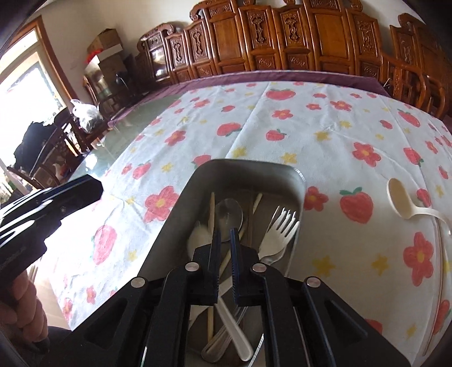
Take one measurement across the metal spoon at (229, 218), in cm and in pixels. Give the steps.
Physical span ≈ 3.3 cm
Endpoints: (215, 223), (243, 214)
Span in the image = √((243 - 215)² + (223 - 214)²) = 29 px
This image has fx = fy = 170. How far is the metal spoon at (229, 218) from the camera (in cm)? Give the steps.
Depth = focal length × physical span / span in the image = 170 × 3.3 / 29 = 19.3 cm
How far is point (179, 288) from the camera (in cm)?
6.3
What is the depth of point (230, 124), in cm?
34.5
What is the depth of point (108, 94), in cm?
125.1
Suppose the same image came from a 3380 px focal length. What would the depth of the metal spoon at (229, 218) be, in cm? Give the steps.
Depth = focal length × physical span / span in the image = 3380 × 3.3 / 29 = 384.6 cm
